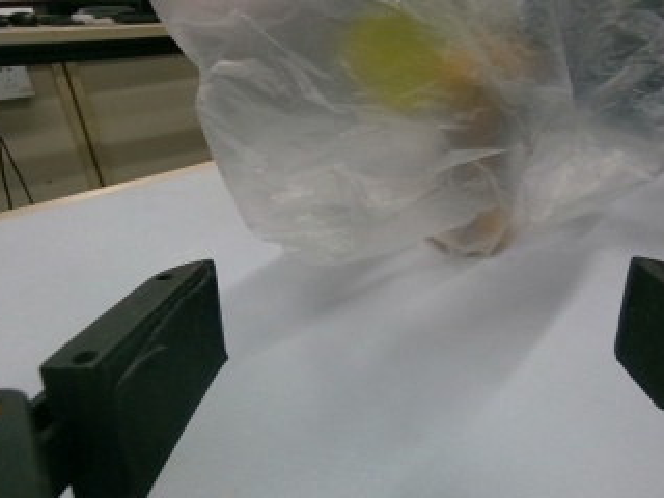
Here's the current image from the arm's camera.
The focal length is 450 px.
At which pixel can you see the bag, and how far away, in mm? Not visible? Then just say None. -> (424,125), 194 millimetres
